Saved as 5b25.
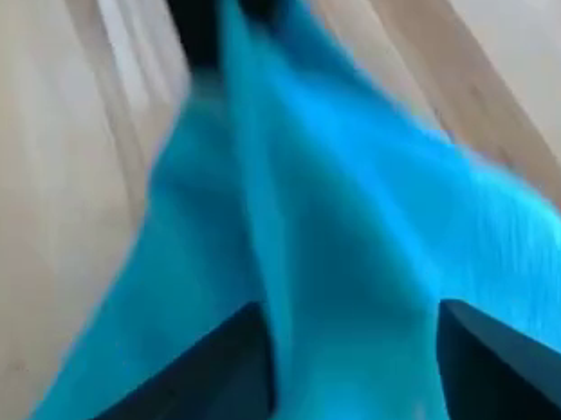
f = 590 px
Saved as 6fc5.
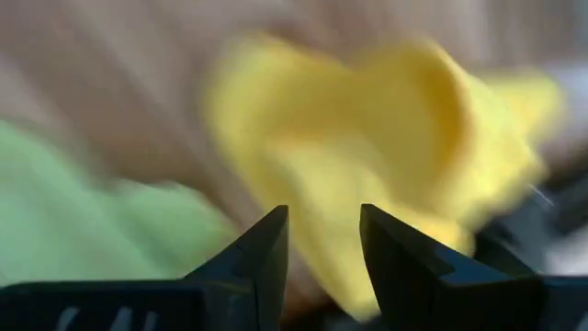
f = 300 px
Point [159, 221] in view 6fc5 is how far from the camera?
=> 18.7cm
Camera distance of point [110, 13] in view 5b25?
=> 29.1cm
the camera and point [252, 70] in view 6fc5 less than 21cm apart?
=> yes
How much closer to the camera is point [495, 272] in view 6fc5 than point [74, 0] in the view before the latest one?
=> 23.4cm
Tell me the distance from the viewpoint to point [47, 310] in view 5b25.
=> 20.9cm
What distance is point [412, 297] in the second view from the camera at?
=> 6.7cm
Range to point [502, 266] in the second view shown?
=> 19.7cm
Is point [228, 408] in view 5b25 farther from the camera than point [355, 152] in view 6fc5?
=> no
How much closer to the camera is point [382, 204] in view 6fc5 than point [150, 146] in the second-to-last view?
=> 6.0cm
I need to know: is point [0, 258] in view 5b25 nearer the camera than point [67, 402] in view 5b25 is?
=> no
